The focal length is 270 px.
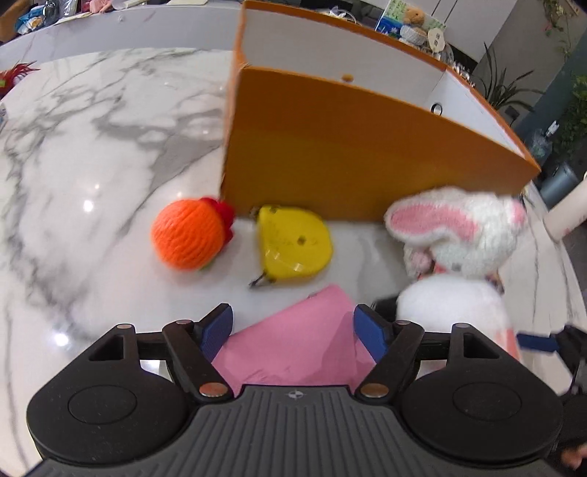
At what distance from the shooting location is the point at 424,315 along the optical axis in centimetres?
12.7

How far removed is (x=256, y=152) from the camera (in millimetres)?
138

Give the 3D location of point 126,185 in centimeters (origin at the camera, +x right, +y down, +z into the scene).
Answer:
(-12.7, -4.5, 17.8)

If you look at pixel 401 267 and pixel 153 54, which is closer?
pixel 401 267

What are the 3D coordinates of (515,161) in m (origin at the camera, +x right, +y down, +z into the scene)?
(0.181, -0.069, 0.162)

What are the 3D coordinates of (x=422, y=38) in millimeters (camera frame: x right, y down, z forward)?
(658, -1061, 991)

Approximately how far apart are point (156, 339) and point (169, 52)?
41.5 cm

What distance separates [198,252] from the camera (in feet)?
0.450

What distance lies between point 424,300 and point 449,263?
0.028m

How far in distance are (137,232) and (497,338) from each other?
21.9cm

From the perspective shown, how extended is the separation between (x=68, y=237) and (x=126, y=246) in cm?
5.0

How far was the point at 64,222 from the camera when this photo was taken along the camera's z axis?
14.8 centimetres

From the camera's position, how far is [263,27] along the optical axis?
22.0 centimetres

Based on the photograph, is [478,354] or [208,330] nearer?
[478,354]

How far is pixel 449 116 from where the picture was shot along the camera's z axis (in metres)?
0.290

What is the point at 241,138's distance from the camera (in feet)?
0.423

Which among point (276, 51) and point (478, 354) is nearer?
point (478, 354)

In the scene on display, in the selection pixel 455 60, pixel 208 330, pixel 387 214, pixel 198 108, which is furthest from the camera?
pixel 455 60

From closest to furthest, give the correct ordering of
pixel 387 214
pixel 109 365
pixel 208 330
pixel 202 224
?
pixel 109 365 → pixel 208 330 → pixel 202 224 → pixel 387 214

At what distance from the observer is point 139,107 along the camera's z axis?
0.741 feet

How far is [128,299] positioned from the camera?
0.459ft

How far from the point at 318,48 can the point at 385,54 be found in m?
0.083

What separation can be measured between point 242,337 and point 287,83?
0.434 ft
